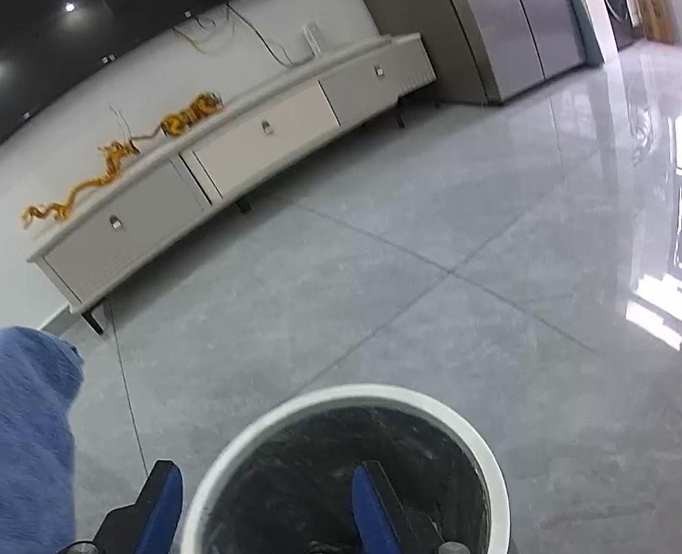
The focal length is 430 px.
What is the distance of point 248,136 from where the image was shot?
1483 mm

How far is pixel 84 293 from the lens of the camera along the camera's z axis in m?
1.31

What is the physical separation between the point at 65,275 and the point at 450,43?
1.79 meters

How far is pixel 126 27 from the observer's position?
4.206 ft

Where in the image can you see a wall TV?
[68,15]

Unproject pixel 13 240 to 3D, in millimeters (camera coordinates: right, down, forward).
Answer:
(-1276, -219, 1328)

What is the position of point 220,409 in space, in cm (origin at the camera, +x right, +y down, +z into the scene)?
(-25.8, 28.2, 85.2)

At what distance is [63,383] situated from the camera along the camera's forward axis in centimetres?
47.8

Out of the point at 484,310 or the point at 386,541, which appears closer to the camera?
the point at 386,541

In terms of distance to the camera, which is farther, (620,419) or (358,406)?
(620,419)

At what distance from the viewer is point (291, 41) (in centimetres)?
171.2

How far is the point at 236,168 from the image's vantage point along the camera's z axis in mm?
1498

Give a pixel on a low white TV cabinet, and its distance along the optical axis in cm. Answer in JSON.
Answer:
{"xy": [220, 174], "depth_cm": 147.2}

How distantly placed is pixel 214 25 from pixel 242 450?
5.769 ft

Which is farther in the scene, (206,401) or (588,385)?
(206,401)

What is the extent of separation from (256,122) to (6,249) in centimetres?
110.9

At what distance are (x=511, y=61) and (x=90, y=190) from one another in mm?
1800

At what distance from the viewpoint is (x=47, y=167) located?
4.356ft

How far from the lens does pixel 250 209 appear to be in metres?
1.69
